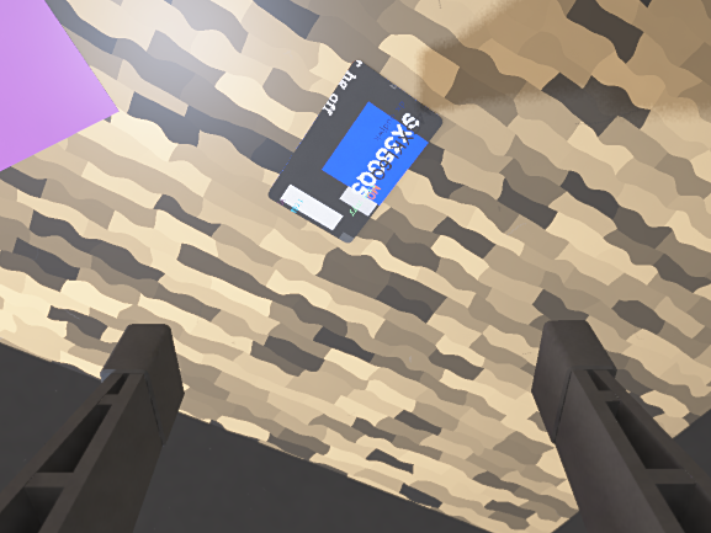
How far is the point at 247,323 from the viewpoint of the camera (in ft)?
1.128

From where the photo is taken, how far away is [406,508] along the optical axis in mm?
1492

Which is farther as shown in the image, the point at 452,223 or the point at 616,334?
the point at 616,334

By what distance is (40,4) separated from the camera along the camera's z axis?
9.76 inches

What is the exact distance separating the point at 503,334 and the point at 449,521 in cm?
134.9

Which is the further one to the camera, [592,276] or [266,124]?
[592,276]

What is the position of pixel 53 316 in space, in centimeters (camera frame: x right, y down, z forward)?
(-18.5, 3.1, 34.0)

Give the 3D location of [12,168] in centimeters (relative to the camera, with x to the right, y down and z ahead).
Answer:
(-17.9, -5.2, 28.9)

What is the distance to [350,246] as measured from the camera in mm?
316

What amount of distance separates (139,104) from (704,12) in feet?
0.878

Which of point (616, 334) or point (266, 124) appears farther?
point (616, 334)

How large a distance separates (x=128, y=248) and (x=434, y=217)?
17.3cm

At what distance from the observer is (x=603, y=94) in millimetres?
272

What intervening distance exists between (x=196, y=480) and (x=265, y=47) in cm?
138.3

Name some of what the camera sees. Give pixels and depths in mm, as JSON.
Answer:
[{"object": "card", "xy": [354, 153], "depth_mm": 286}]

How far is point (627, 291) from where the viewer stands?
0.334 metres

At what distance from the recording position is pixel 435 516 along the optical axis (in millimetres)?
1510

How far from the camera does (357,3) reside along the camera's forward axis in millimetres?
250
